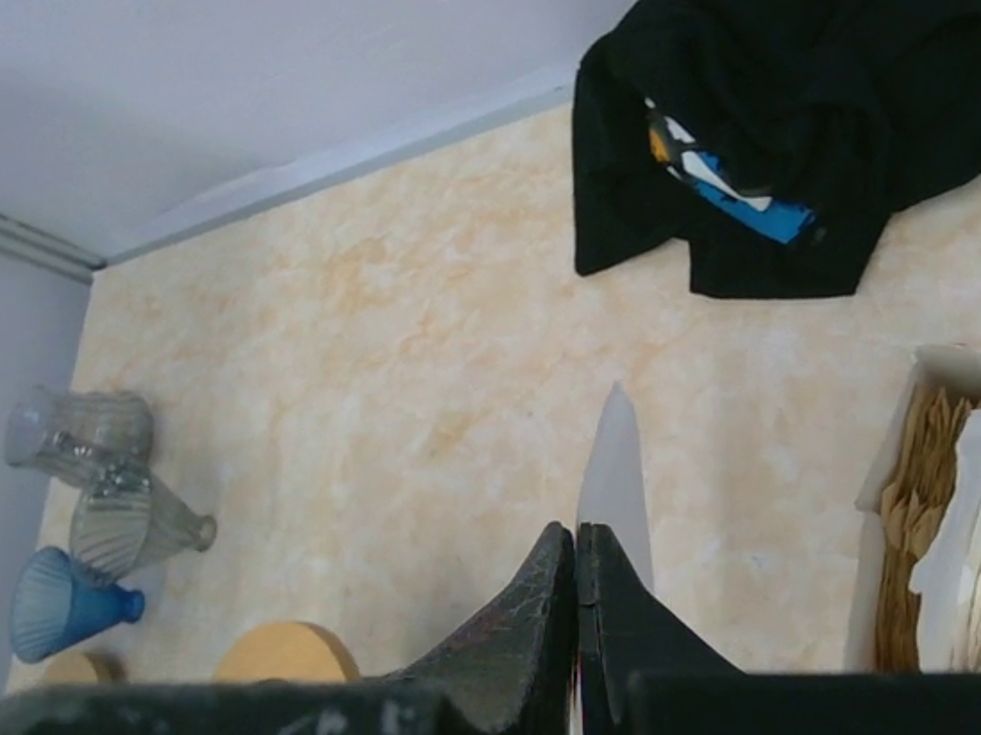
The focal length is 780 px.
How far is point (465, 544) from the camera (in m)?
0.533
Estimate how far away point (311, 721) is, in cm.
3.2
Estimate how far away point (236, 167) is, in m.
0.748
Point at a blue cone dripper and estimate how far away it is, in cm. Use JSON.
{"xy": [63, 610], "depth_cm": 64.0}
